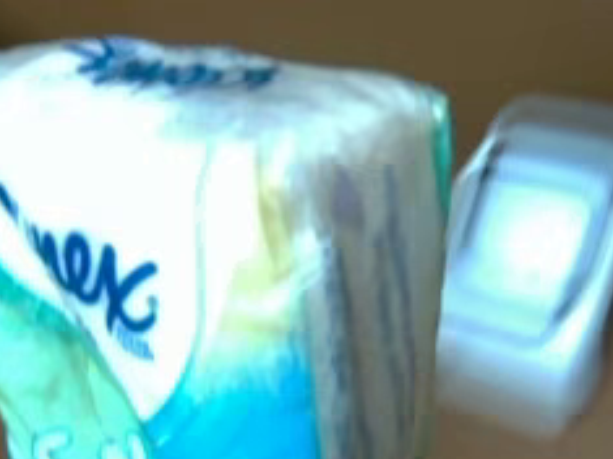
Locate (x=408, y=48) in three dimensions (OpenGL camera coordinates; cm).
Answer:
(6.3, 11.0, -52.5)

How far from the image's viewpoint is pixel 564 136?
424mm

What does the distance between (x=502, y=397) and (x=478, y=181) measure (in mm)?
120

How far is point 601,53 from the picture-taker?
1.465 feet

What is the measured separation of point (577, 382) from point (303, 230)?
0.400 m

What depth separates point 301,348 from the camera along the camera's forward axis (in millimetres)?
70

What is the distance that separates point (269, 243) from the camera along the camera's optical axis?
0.066 m

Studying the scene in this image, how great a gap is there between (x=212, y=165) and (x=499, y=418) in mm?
417

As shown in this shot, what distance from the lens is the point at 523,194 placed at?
0.428 meters

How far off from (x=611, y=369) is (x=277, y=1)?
0.991ft

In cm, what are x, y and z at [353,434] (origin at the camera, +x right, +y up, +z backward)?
(0.5, -1.9, -7.9)

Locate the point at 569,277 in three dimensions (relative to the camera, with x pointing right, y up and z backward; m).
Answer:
(0.128, -0.024, -0.406)

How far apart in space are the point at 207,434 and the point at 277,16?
20.29 inches

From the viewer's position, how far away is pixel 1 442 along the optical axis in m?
0.592

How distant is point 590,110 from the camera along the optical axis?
19.33 inches

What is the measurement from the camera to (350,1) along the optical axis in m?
0.511

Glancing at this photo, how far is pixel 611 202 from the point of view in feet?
1.337
